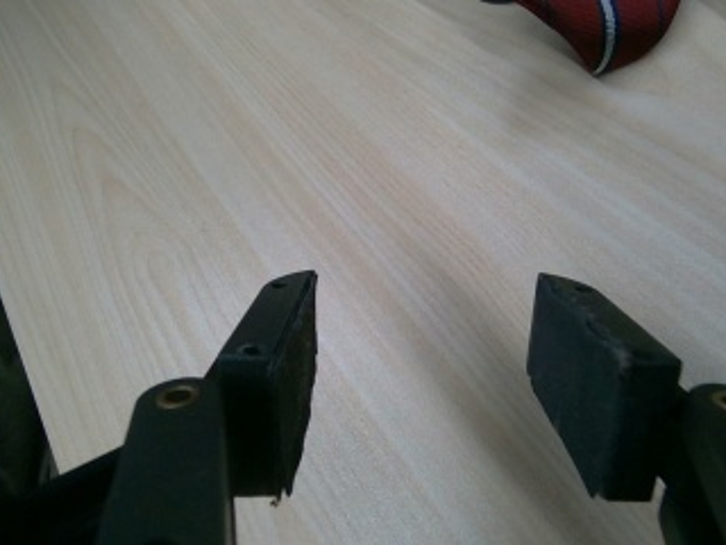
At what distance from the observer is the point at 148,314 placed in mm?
190

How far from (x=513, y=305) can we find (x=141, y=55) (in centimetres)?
21.5

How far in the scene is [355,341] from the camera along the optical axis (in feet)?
0.516

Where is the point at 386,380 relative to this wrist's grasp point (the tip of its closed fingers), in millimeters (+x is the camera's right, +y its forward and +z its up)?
(-4, 37, -26)

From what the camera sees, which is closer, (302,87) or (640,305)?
(640,305)

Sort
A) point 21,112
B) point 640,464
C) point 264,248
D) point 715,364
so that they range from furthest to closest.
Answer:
point 21,112, point 264,248, point 715,364, point 640,464

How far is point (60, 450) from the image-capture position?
0.185m

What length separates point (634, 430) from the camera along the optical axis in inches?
2.72

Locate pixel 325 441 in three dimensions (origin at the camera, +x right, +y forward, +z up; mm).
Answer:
(-11, 150, -51)

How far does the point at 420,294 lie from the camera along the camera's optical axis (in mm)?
154

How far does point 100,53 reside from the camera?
0.838 feet

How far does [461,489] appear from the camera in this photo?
0.435ft

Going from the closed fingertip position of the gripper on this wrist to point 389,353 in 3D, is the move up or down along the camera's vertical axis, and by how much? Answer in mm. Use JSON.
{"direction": "down", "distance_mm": 18}

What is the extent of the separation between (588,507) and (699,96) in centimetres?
12.1

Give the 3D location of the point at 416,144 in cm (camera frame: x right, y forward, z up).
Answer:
(1.9, 17.2, 4.5)

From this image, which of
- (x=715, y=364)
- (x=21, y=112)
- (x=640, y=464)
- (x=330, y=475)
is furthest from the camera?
(x=21, y=112)

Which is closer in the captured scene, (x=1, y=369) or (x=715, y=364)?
(x=715, y=364)

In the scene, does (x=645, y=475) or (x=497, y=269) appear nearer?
(x=645, y=475)

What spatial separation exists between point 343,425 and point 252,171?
104 mm

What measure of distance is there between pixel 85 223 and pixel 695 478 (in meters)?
0.233

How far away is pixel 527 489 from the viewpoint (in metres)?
0.127

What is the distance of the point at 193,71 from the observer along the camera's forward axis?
0.737 ft

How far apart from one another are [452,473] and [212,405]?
0.090 m

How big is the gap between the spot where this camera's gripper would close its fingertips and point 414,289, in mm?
44

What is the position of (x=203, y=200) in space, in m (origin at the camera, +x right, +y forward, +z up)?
(-0.064, 0.199, 0.029)

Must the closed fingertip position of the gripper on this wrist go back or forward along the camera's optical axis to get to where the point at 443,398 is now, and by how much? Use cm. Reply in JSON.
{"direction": "forward", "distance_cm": 3.0}

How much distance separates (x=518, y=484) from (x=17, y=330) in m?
0.209
